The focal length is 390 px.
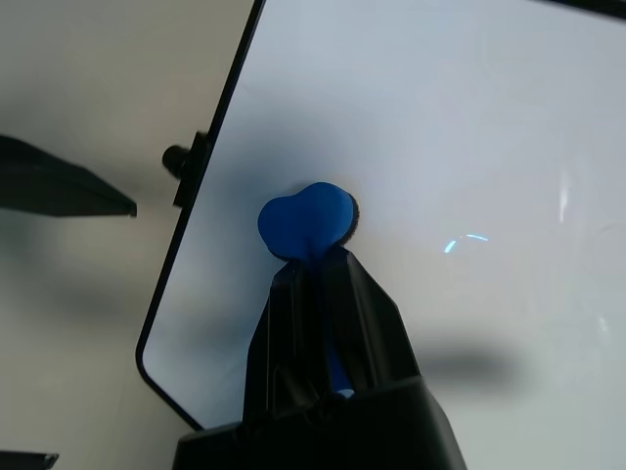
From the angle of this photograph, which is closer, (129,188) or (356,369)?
(356,369)

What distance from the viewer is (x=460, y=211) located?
159 mm

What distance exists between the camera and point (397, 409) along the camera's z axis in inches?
2.47

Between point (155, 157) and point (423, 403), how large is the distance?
0.205 metres

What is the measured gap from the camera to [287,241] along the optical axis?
134mm

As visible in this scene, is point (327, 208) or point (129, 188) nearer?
point (327, 208)

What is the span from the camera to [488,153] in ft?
0.515

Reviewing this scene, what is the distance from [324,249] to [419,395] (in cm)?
7.0

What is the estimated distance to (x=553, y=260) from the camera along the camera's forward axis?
0.151m

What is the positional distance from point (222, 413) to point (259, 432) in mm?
134

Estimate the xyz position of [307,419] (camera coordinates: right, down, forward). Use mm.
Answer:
(0, 32, 67)

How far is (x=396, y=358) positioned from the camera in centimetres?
8.1

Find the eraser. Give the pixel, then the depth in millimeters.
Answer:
(303, 217), 135 millimeters

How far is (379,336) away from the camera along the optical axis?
0.086 meters

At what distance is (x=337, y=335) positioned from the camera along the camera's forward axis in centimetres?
8.9

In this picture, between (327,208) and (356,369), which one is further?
(327,208)

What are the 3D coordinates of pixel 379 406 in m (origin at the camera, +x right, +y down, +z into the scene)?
(0.012, 0.029, 0.064)

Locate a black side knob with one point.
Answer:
[182,162]
